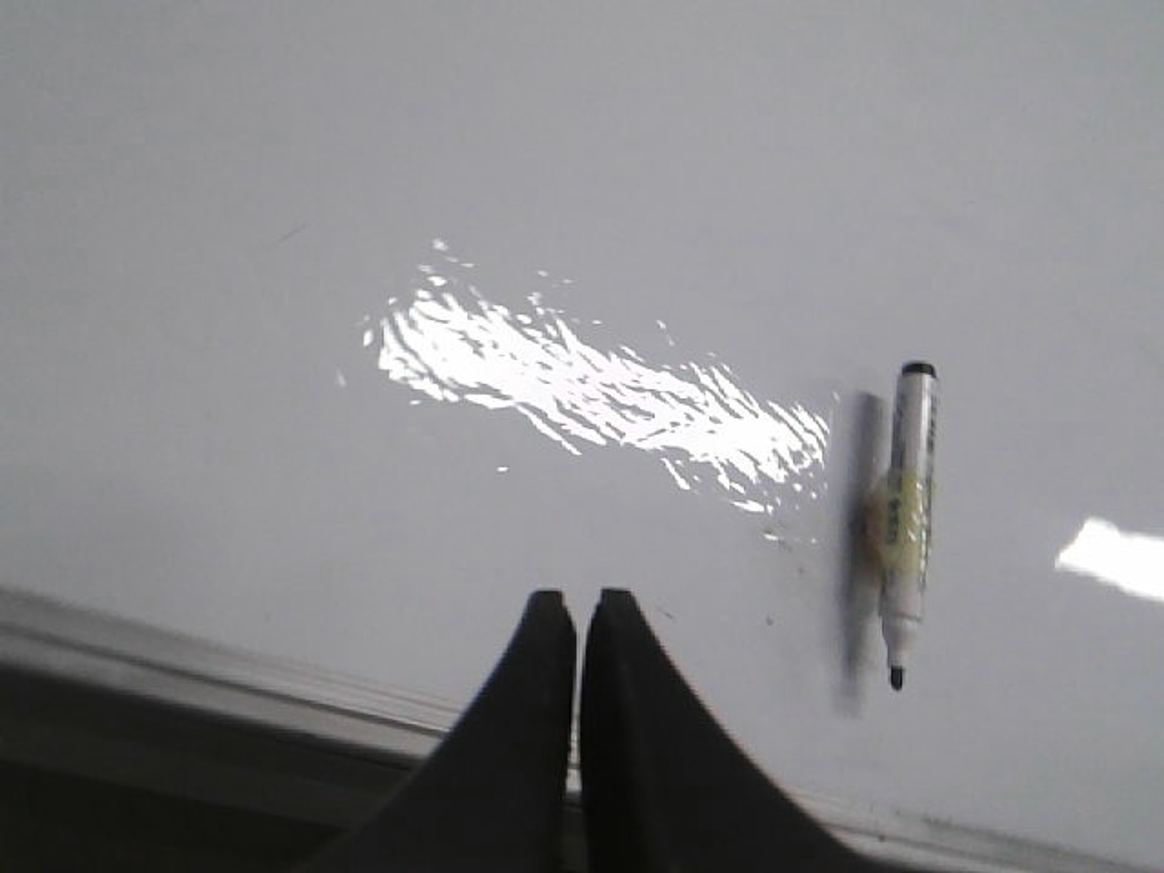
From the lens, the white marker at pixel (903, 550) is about 0.33 meters away.
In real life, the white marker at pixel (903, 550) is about 0.13 meters long.
